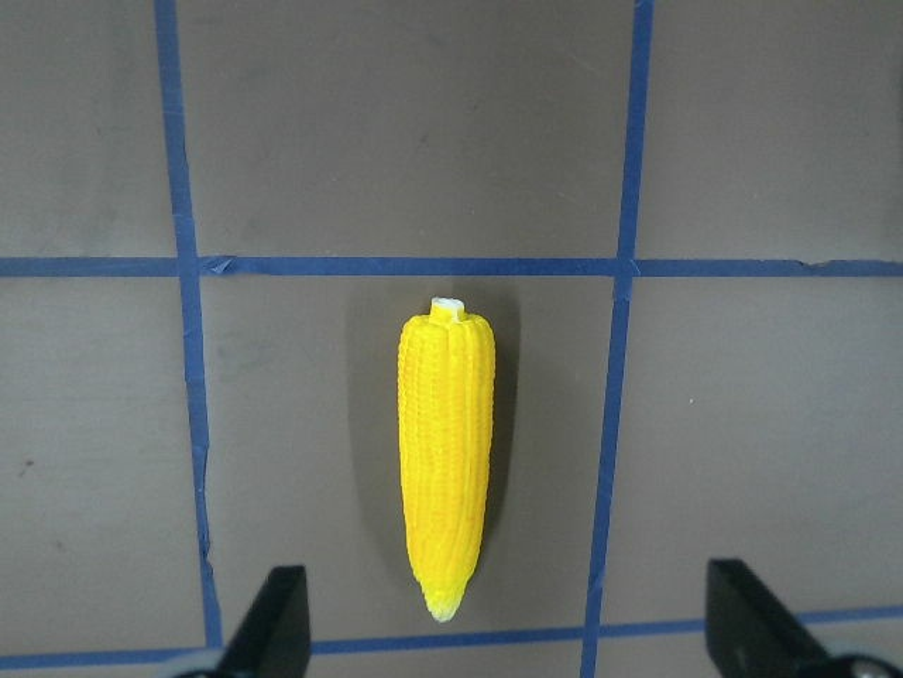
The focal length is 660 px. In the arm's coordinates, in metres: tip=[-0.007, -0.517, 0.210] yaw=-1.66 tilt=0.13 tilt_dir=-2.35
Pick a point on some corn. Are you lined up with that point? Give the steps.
Corn: pixel (446, 349)
Going straight down, the gripper lands at: (443, 389)
Gap right in the picture ≈ 0.002 m
Gap up in the picture ≈ 0.020 m
Picture right, in the arm's axes = (cos(yaw), sin(yaw)) = (cos(-1.66), sin(-1.66)) = (-0.089, -0.996)
Picture up, in the arm's axes = (-sin(yaw), cos(yaw)) = (0.996, -0.089)
Move = gap right × picture right + gap up × picture up = 0.002 × (-0.089, -0.996) + 0.020 × (0.996, -0.089) = (0.020, -0.004) m
Goal = tip + move = (-0.007, -0.517) + (0.020, -0.004) = (0.013, -0.521) m
Distance to move = √(0.020² + (-0.004)²) = 0.02040 m
Lined up (within 0.02 m)? 0.02040 ≥ 0.02, so no
